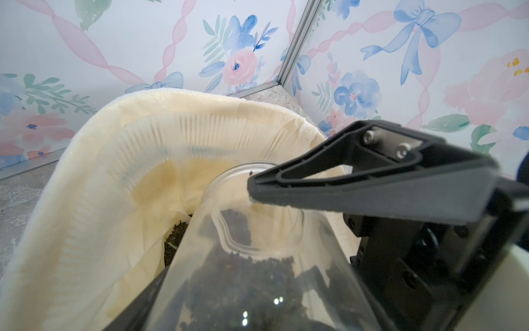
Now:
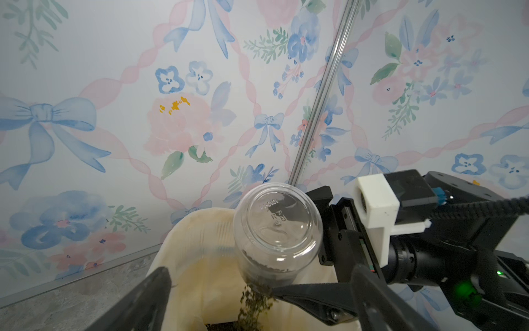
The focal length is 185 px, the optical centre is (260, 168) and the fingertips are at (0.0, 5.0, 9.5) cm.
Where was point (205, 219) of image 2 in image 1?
[154, 109]
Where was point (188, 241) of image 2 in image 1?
[131, 142]
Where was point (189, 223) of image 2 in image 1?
[120, 116]
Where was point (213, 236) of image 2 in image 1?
[176, 133]
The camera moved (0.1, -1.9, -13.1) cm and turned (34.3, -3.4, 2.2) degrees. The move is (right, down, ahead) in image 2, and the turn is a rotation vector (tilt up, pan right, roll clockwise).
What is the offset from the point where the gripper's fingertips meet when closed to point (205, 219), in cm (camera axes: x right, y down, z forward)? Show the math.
Match in image 1: (154, 109)
Lens distortion: small
Without the rotation = (154, 109) rotated by (-34.3, 3.4, -2.2) degrees = (168, 227)
Shift in x = 168 - 205 = -37 px
Pixels from centre = 168 - 260 = -92 px
Depth = (focal length · move right - pixels from centre · move ahead) / shift = (185 · 0.1 - (-92) · (-13.1)) / (-37) = (18.5 - 1205.2) / (-37) = -1186.7 / (-37) = 32.1 cm
Right of the camera ≈ -9.5 cm
Down from the camera ≈ 8.3 cm
Offset = (right, down, depth) - fingertips = (-9.5, 8.3, 32.1) - (0.0, 5.0, 9.5) = (-9.5, 3.3, 22.6) cm
Would closing now pinch that exact spot? no
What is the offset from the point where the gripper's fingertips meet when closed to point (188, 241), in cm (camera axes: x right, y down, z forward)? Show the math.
Match in image 1: (131, 142)
Lens distortion: small
Without the rotation = (131, 142) rotated by (-34.3, 3.4, -2.2) degrees = (135, 264)
Shift in x = 135 - 188 = -53 px
Pixels from centre = 135 - 260 = -125 px
Depth = (focal length · move right - pixels from centre · move ahead) / shift = (185 · 0.1 - (-125) · (-13.1)) / (-53) = (18.5 - 1637.5) / (-53) = -1619 / (-53) = 30.5 cm
Right of the camera ≈ -12.0 cm
Down from the camera ≈ 11.2 cm
Offset = (right, down, depth) - fingertips = (-12.0, 11.2, 30.5) - (0.0, 5.0, 9.5) = (-12.0, 6.2, 21.0) cm
Would closing now pinch that exact spot? no
